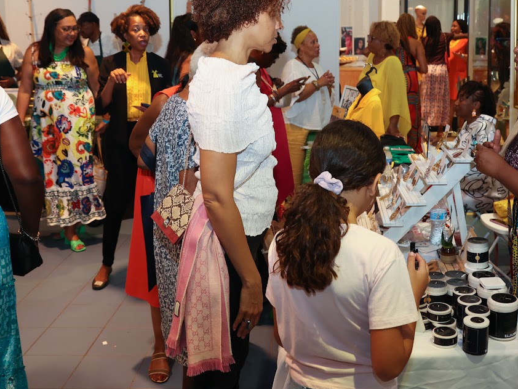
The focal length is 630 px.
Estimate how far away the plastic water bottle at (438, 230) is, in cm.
277.5
